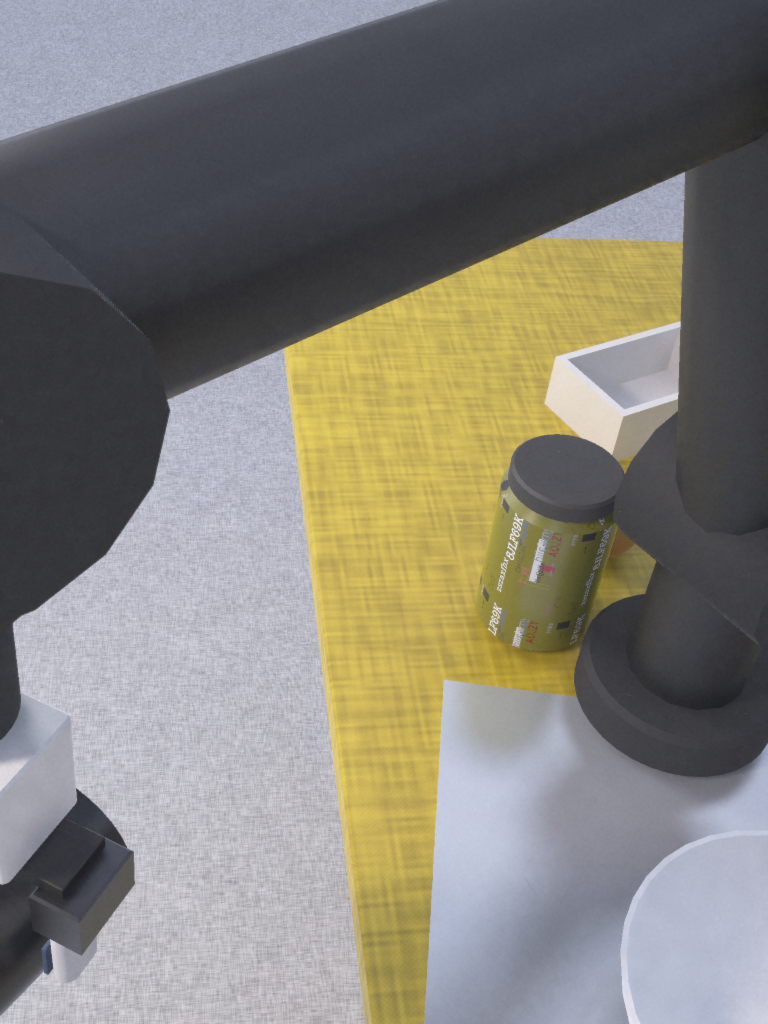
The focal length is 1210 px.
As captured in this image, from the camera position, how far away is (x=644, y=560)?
904 mm

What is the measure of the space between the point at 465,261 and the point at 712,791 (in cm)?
49.1

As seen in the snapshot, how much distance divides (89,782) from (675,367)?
1.034m

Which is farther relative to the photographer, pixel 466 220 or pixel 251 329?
pixel 466 220

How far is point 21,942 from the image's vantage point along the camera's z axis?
440 mm

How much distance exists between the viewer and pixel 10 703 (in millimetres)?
376

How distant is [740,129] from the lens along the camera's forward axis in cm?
40.1

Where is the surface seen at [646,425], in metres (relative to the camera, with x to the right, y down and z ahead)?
(0.212, -0.070, 0.980)

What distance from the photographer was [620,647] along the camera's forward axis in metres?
0.783

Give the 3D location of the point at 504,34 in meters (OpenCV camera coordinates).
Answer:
(0.034, -0.135, 0.344)

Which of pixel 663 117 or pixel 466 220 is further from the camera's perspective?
pixel 663 117

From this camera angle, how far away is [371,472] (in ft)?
3.108

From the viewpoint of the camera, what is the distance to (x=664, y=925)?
643 millimetres

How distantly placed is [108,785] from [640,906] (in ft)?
3.931

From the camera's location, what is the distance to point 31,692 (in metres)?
1.794

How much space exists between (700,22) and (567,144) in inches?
2.48

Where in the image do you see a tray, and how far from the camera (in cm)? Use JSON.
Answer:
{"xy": [626, 382], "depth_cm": 107.1}

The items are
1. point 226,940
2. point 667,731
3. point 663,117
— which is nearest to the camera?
point 663,117
